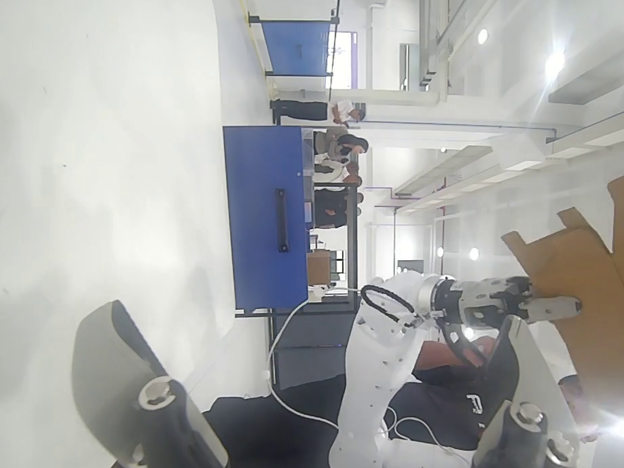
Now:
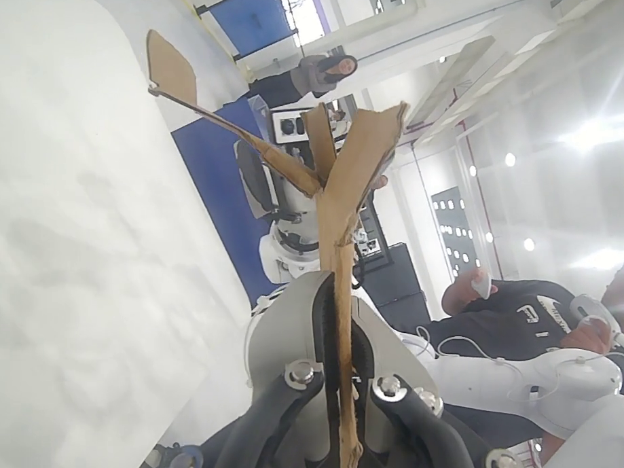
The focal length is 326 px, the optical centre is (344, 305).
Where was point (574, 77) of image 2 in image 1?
[545, 205]
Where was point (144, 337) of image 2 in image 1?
[154, 321]
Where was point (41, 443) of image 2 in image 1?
[49, 412]
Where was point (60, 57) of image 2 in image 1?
[166, 22]
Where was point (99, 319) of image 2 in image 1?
[127, 291]
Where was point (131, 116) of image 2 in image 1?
[199, 100]
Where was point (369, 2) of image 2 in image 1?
[398, 77]
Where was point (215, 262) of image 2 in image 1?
[221, 263]
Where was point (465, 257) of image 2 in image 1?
hidden
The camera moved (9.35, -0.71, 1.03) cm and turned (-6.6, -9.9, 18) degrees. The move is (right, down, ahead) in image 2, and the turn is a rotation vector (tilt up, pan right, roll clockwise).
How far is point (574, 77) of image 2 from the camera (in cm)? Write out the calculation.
Match in image 1: (545, 205)
Lens distortion: too large to triangulate
Depth by eye ≈ 452.4 cm
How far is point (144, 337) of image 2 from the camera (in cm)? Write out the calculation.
Match in image 1: (154, 321)
Lens distortion: small
Without the rotation = (154, 321) rotated by (6.6, 9.9, -18) degrees = (231, 329)
Shift in x = 231 - 144 = 87 px
Pixels from centre = 231 - 344 = -113 px
Depth = (focal length × move right - pixels from centre × move ahead) / shift = (326 × 9.35 - (-113) × 1.03) / 87 = (3048.1 - (-116.39)) / 87 = 3164.49 / 87 = 36.4 cm
